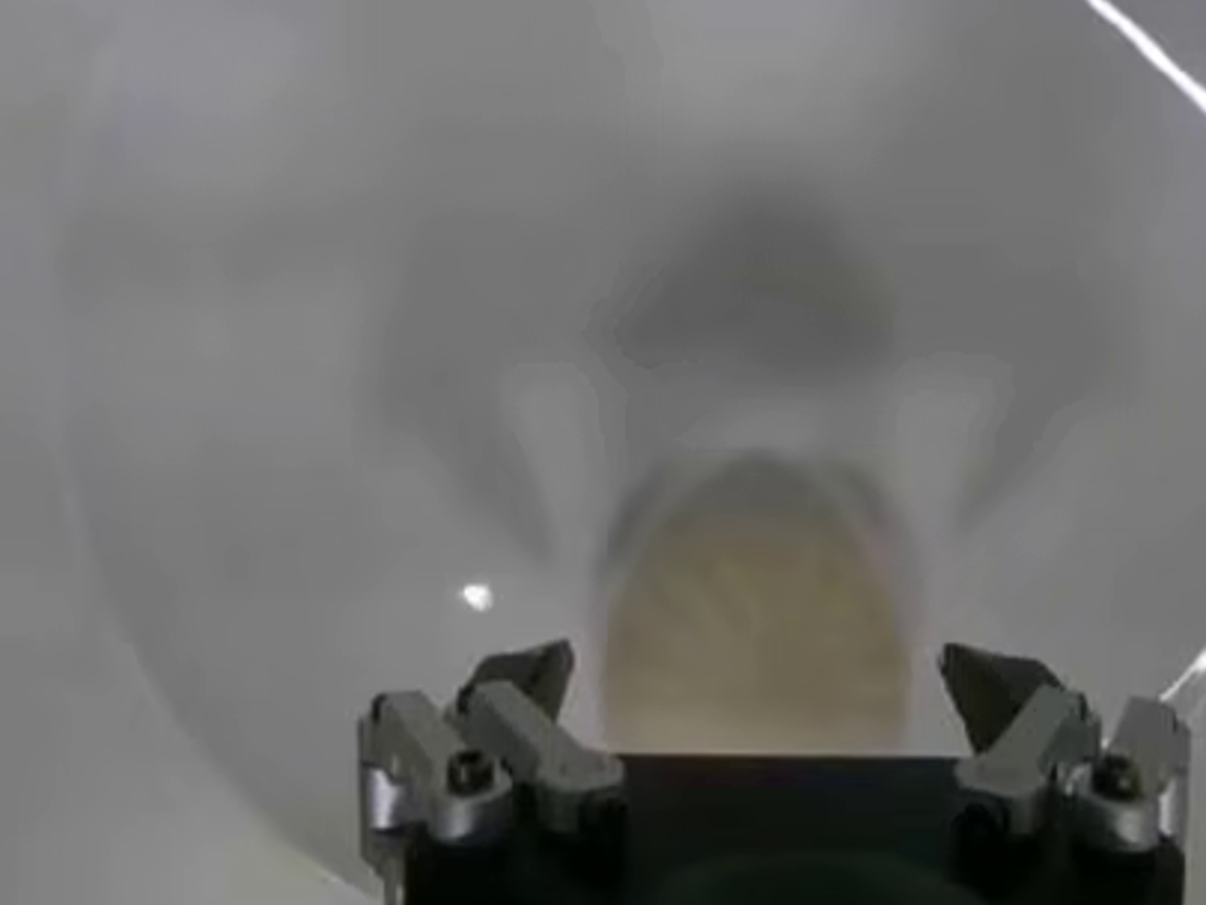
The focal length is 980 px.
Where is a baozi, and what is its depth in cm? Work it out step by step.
Location: (757, 602)
Edges: (605, 605), (897, 605)
Span in pixels = 897 - 605 = 292 px
True span: about 7.9 cm
Distance = focal length * true span / span in pixels = 980 * 7.9 / 292 = 26.5 cm
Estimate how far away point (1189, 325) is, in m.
0.268
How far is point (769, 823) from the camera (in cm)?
14.7
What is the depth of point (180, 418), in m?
0.239
